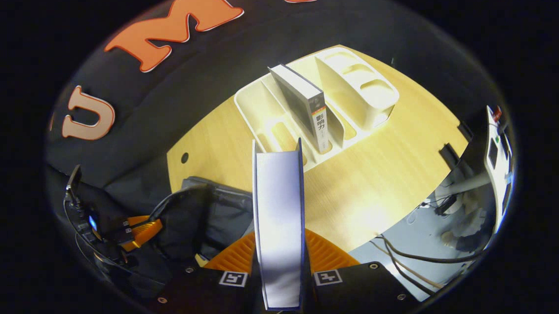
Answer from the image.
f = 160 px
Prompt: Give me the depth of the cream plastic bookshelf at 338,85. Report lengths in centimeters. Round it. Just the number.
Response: 34

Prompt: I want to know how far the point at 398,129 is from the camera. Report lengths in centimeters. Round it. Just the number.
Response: 36

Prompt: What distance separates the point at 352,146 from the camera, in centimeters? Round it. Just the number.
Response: 40

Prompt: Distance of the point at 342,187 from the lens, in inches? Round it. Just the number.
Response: 15

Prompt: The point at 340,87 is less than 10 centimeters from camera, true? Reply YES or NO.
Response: NO

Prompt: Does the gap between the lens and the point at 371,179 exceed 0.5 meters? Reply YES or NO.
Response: NO

